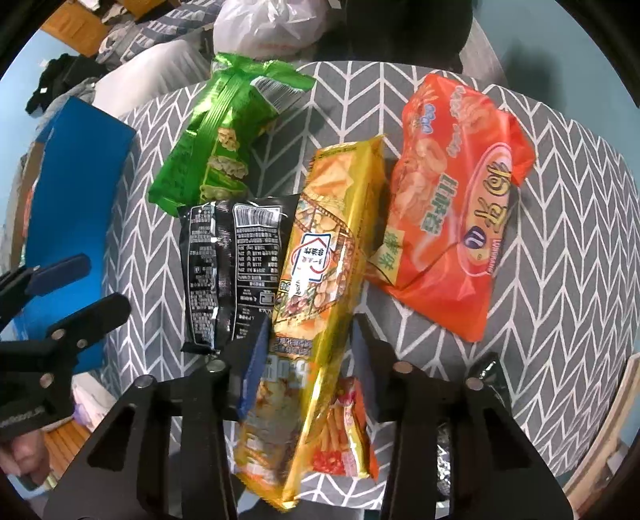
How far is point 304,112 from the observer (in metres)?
0.17

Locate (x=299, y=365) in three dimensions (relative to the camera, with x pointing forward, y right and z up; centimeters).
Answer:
(10.4, -0.4, -4.8)

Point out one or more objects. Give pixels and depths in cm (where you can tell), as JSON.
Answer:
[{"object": "orange bag", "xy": [452, 200], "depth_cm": 11.2}, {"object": "green snack bag", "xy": [224, 136], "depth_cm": 12.5}, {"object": "small orange-red snack packet", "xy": [344, 436], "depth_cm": 11.2}, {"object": "table", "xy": [560, 240]}, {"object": "long yellow cracker pack", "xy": [320, 256], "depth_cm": 11.3}]

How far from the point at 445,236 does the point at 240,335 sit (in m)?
0.13

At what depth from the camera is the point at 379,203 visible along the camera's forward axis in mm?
128

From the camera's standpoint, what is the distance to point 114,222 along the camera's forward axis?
0.704ft

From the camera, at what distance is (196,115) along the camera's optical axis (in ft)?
0.40

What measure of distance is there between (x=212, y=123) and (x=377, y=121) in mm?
113

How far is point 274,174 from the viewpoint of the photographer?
169 mm

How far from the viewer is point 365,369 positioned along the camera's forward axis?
3.35 inches

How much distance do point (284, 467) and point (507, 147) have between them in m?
0.20

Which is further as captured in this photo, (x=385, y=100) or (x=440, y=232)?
(x=385, y=100)

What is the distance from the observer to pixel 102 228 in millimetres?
209

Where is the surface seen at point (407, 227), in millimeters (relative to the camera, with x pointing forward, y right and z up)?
(120, 51, 16)

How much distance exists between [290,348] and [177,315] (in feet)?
0.42

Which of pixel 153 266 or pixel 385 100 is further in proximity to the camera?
pixel 153 266

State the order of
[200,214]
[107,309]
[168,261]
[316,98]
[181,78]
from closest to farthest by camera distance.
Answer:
[107,309] < [200,214] < [316,98] < [168,261] < [181,78]

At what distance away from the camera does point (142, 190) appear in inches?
8.07
